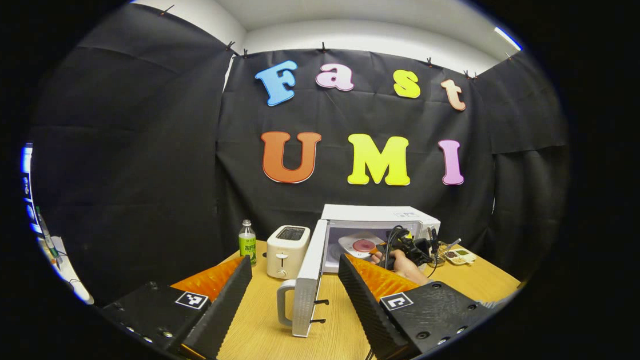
Prompt: What's the camera depth reading for the open door at (x=306, y=280)?
Response: 20.5 centimeters

Prompt: which of the spot at pixel (x=385, y=289) and the spot at pixel (x=449, y=170) does the camera see from farther away
Response: The spot at pixel (x=449, y=170)

Prompt: i need the depth for the spot at pixel (x=247, y=238)
Response: 54.9 centimeters

